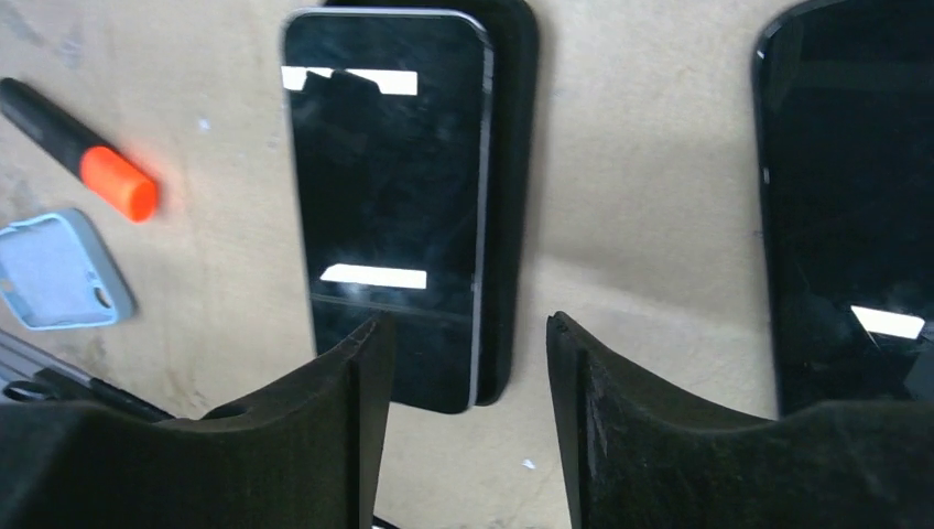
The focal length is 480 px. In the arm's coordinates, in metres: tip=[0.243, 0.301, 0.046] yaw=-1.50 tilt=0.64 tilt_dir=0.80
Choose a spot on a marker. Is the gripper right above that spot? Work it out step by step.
Marker: pixel (86, 154)
Spot straight below the gripper: (501, 289)
Gap right in the picture ≈ -0.218 m
Gap up in the picture ≈ 0.031 m
Picture right, in the arm's axes = (cos(yaw), sin(yaw)) = (cos(-1.50), sin(-1.50)) = (0.071, -0.997)
Picture up, in the arm's axes = (-sin(yaw), cos(yaw)) = (0.997, 0.071)
Move = gap right × picture right + gap up × picture up = -0.218 × (0.071, -0.997) + 0.031 × (0.997, 0.071) = (0.015, 0.220) m
New position = tip + move = (0.243, 0.301) + (0.015, 0.220) = (0.258, 0.521) m
Length of the move = √(0.015² + 0.220²) = 0.221 m
Lined up (within 0.02 m)? 0.221 ≥ 0.02, so no
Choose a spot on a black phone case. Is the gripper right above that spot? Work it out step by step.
Black phone case: pixel (517, 44)
Spot straight below the gripper: (501, 289)
Gap right in the picture ≈ 0.005 m
Gap up in the picture ≈ 0.078 m
Picture right, in the arm's axes = (cos(yaw), sin(yaw)) = (cos(-1.50), sin(-1.50)) = (0.071, -0.997)
Picture up, in the arm's axes = (-sin(yaw), cos(yaw)) = (0.997, 0.071)
Move = gap right × picture right + gap up × picture up = 0.005 × (0.071, -0.997) + 0.078 × (0.997, 0.071) = (0.078, 0.001) m
New position = tip + move = (0.243, 0.301) + (0.078, 0.001) = (0.321, 0.302) m
Length of the move = √(0.078² + 0.001²) = 0.078 m
Lined up (within 0.02 m)? 0.078 ≥ 0.02, so no
